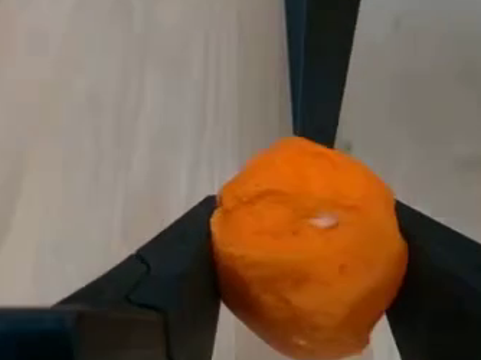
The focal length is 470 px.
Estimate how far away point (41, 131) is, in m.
0.21
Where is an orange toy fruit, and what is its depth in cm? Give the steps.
Location: (308, 244)
Edges: (219, 199), (392, 298)
Apparent size = sqrt((392 - 219)^2 + (298 - 199)^2) = 199 px
True size: about 3.5 cm
Depth = focal length * true size / apparent size = 470 * 3.5 / 199 = 8.3 cm
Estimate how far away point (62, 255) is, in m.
0.18
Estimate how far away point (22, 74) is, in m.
0.23
